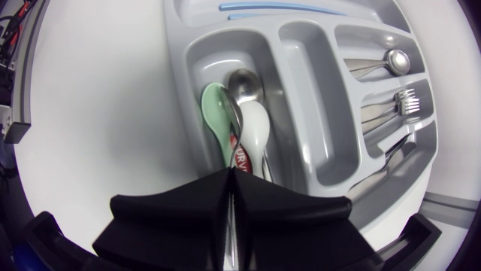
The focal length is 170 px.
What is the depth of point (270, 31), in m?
0.104
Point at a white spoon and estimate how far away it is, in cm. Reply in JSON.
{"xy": [254, 135], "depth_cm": 12.3}
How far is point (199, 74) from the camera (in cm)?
13.2
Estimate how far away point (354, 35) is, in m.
0.128
